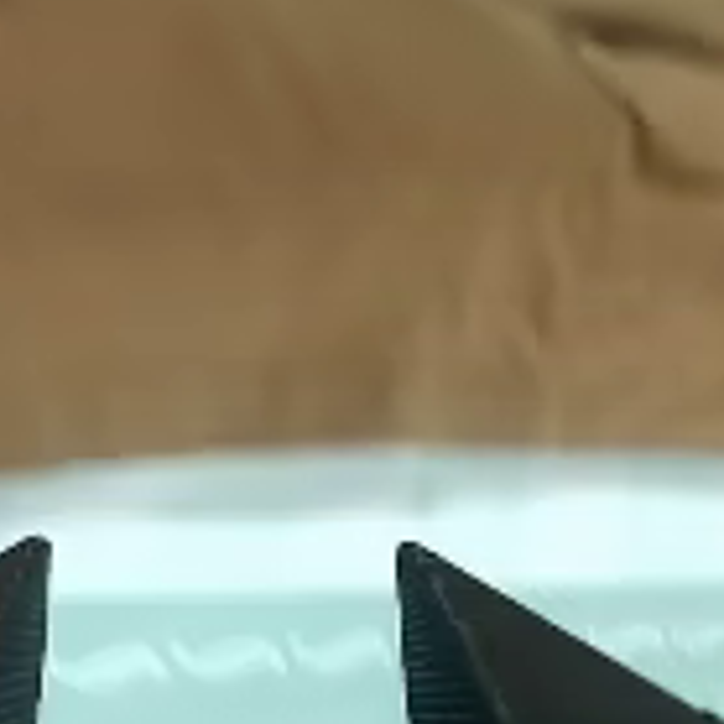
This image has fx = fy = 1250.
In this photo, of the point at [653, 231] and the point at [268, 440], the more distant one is the point at [653, 231].
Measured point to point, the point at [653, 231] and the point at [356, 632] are sixteen centimetres apart.
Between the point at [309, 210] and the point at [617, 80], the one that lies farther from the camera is the point at [617, 80].
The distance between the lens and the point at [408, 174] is thirty-five centimetres.
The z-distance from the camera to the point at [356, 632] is thirty-four centimetres.
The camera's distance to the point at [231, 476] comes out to thirty-two centimetres.
